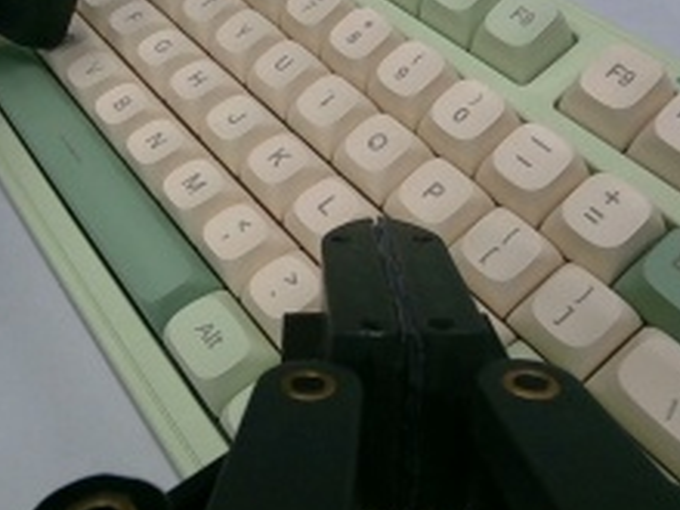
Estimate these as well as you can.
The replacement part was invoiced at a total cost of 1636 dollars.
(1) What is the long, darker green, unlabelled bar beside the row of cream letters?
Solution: The space bar
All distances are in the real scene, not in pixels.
(2) What's the spatial distance between point column 289, row 177 and point column 576, row 38? No need to be exact. Write numbers in words.
Solution: Three inches.
(3) Please compare point column 625, row 486 and the keyboard at column 313, row 63 and say which is nearer to the camera.
Solution: Point column 625, row 486.
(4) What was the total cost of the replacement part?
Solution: 1636 dollars
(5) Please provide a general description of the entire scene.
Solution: A black gripper with closed jaws is positioned over a computer keyboard. The keyboard has a light green case with cream and green keys, and it rests on a pale surface.
(6) I need the actual distance from point column 23, row 251 to the keyboard at column 313, row 63, not the on-screen one. No need to be exact. Write numbers in words.
Solution: Four inches.
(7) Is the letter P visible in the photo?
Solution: Yes, it is visible.
